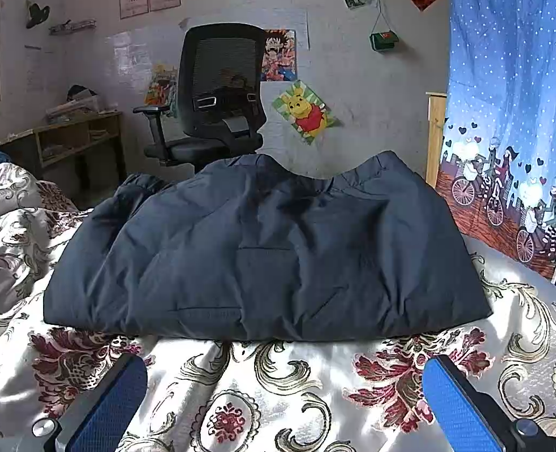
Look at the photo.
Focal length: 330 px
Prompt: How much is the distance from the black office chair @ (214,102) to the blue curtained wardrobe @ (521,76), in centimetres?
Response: Somewhere around 111.0 cm.

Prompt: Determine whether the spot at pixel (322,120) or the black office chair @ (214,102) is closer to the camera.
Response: The black office chair @ (214,102) is nearer.

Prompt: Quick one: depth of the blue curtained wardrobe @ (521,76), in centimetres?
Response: Around 70.8 cm.

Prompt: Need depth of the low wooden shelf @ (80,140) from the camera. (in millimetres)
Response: Estimated at 1342 mm.

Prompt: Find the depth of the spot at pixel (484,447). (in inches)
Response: The camera is 2.2 in from the spot at pixel (484,447).

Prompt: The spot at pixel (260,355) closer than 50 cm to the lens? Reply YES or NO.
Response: YES

